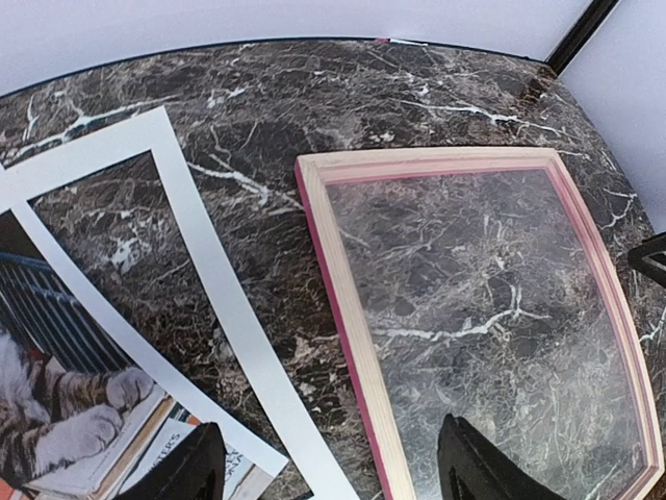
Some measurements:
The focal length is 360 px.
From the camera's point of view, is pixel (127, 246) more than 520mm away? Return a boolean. false
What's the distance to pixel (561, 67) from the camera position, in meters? Pixel (561, 67) sits about 0.548m away.
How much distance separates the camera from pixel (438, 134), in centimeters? Around 36.0cm.
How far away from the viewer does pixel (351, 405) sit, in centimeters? About 23.3cm.
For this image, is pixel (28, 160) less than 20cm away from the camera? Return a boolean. false
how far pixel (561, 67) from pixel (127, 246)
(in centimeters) Around 79.3cm, point to point.
